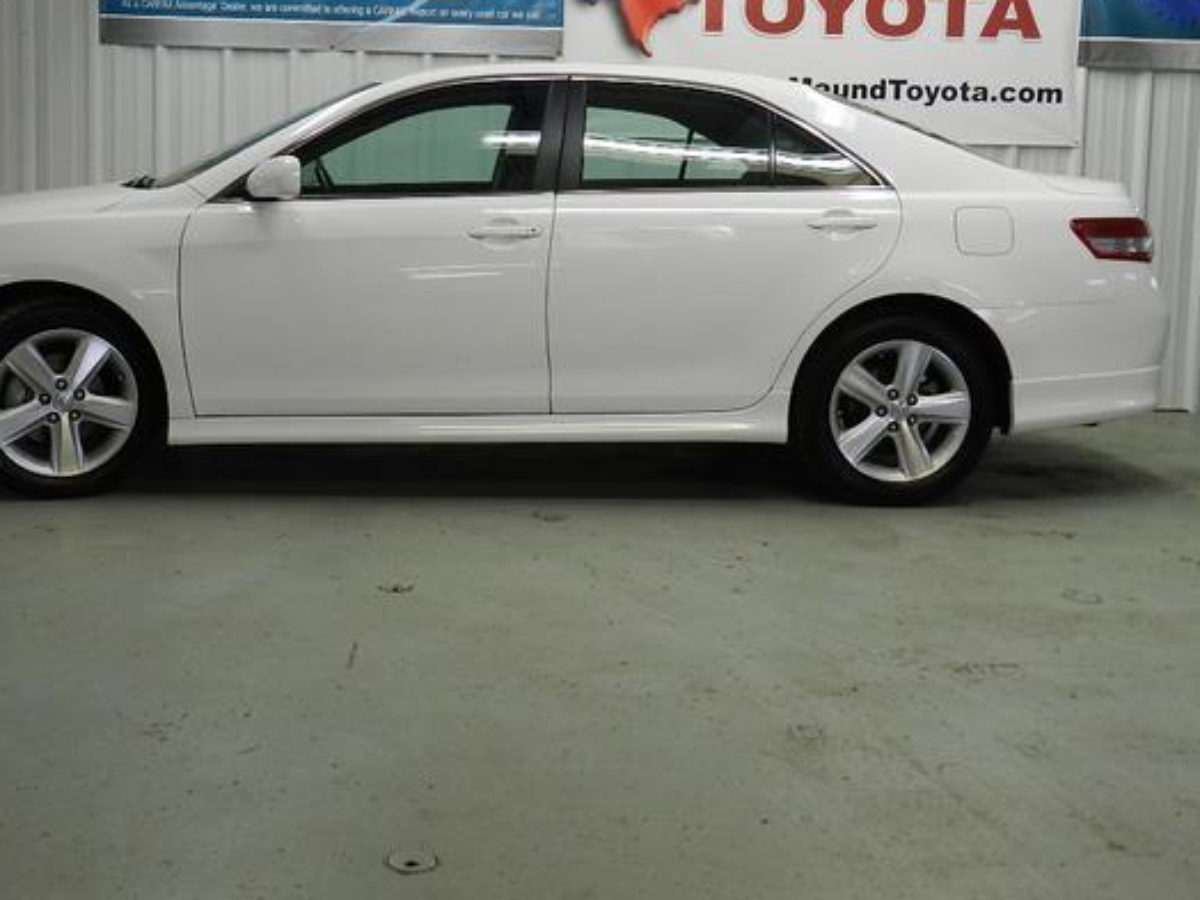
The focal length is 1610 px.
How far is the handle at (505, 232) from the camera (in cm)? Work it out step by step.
Edge pixels: (468, 233), (542, 231)
Actual size: about 24.1 cm
Apparent size = sqrt((542 - 468)^2 + (233 - 231)^2) = 74 px
Depth = focal length * actual size / apparent size = 1610 * 24.1 / 74 = 524.3 cm
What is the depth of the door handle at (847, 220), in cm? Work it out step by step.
Edge pixels: (807, 222), (878, 222)
Actual size: about 23.4 cm
Apparent size = 878 - 807 = 71 px
Depth = focal length * actual size / apparent size = 1610 * 23.4 / 71 = 530.6 cm
